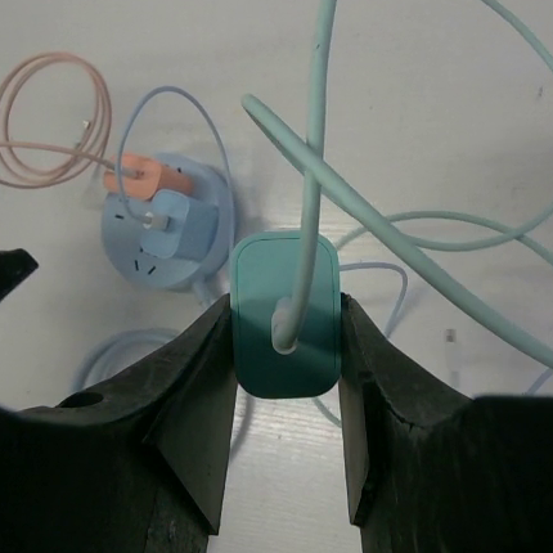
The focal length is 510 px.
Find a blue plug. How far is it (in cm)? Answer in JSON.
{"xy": [187, 238], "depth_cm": 32.6}
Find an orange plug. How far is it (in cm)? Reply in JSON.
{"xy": [152, 176], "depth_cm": 32.6}
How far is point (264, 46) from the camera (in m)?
0.389
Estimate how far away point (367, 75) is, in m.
0.363
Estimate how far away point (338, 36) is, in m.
0.372
